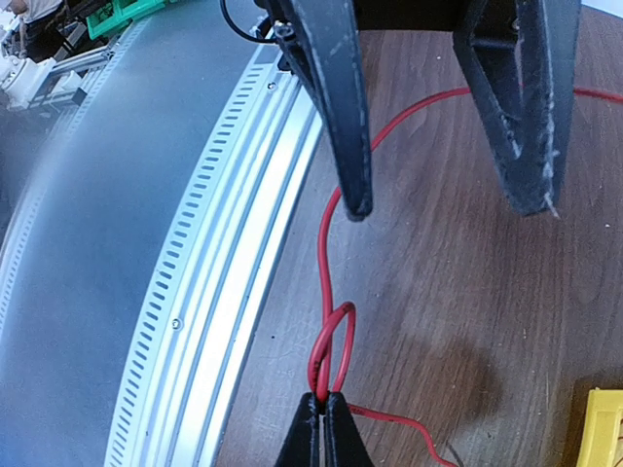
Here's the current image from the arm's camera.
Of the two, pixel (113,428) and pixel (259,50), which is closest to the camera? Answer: That would be pixel (113,428).
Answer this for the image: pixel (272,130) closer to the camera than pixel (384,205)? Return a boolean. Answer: false
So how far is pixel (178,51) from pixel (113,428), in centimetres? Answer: Roughly 53.0 cm.
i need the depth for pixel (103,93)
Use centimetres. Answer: Depth: 47.0 cm.
